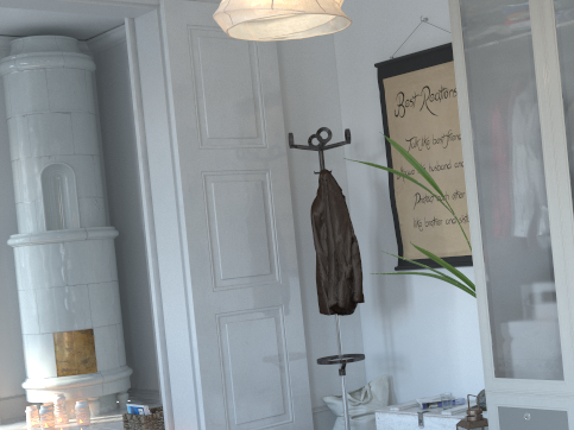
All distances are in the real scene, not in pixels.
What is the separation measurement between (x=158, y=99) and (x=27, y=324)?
2.91m

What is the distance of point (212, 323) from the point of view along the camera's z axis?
533cm

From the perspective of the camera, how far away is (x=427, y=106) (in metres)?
5.45

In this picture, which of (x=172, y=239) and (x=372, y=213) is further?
(x=372, y=213)

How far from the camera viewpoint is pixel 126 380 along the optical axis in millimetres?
7877

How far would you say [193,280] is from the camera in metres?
5.29

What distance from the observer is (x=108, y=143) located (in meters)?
8.46

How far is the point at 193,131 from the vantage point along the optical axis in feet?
17.6

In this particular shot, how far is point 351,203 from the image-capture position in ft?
19.8

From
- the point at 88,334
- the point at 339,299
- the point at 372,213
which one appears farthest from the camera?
the point at 88,334

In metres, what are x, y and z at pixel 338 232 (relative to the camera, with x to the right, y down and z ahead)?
(0.26, 0.09, 5.38)

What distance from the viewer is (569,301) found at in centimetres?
390

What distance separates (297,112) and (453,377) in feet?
5.54

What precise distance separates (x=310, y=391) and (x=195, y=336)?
2.76 ft

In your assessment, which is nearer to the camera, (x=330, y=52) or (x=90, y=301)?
(x=330, y=52)

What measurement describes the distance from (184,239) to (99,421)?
2602mm

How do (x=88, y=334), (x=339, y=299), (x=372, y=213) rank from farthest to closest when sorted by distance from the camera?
(x=88, y=334) → (x=372, y=213) → (x=339, y=299)

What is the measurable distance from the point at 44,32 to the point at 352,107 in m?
3.07

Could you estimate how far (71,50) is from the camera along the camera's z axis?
7875 millimetres

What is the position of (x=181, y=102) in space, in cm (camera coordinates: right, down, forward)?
(-52, -55, 534)

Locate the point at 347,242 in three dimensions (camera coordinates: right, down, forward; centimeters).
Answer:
(31, 14, 535)

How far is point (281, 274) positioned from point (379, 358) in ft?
2.62

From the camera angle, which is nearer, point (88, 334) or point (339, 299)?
point (339, 299)
